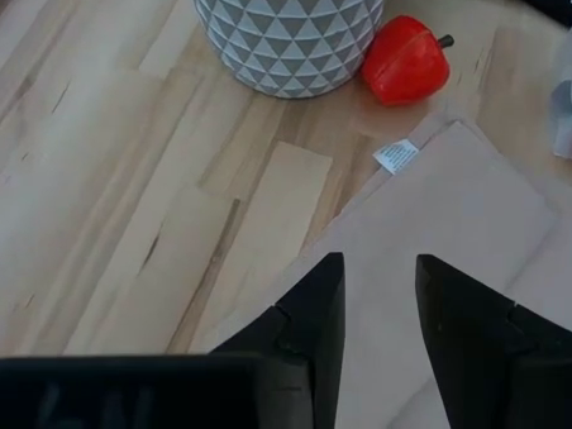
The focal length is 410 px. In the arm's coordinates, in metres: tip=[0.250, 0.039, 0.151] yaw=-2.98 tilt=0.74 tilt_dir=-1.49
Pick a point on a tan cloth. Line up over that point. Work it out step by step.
Tan cloth: pixel (492, 252)
Spot straight below the gripper: (341, 332)
Gap right in the image: about 0.102 m
Gap up in the image: about 0.051 m
Image right, in the arm's axes = (cos(yaw), sin(yaw)) = (cos(-2.98), sin(-2.98)) = (-0.987, -0.161)
Image up, in the arm's axes = (-sin(yaw), cos(yaw)) = (0.161, -0.987)
Move = gap right * image right + gap up * image up = 0.102 * (-0.987, -0.161) + 0.051 * (0.161, -0.987) = (-0.092, -0.067) m
Target = tip + move = (0.250, 0.039) + (-0.092, -0.067) = (0.158, -0.028) m
Distance to move = sqrt((-0.092)^2 + (-0.067)^2) = 0.114 m
Lined up before the move (within 0.02 m)? 0.114 >= 0.02, so no
